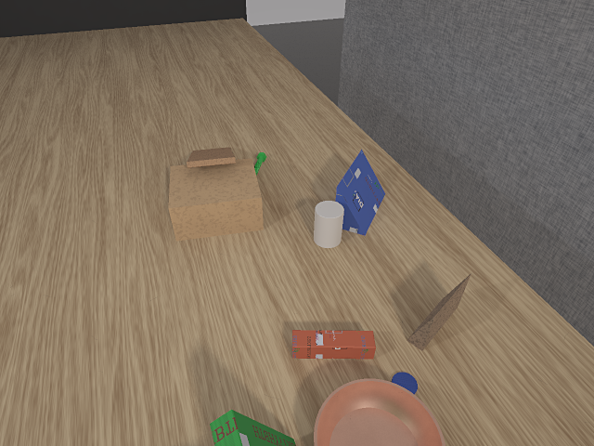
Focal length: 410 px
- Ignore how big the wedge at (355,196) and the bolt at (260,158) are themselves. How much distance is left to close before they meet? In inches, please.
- Approx. 5.1 inches
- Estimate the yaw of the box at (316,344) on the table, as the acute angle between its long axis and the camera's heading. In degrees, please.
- Approx. 90°
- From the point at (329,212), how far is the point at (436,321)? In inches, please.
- Approx. 6.1 inches
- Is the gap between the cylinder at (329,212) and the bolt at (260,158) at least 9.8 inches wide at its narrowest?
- Nope
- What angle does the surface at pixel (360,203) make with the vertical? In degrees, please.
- Approx. 35°
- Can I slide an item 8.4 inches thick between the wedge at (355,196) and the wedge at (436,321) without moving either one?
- Nope
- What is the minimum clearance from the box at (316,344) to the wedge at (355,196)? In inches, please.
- Approx. 5.6 inches
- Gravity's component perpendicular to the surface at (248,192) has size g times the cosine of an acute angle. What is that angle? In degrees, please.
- Approx. 0°
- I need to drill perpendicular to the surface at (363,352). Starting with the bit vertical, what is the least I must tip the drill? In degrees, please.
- Approx. 89°
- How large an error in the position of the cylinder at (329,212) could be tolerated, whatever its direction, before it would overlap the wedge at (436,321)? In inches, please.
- Approx. 4.8 inches
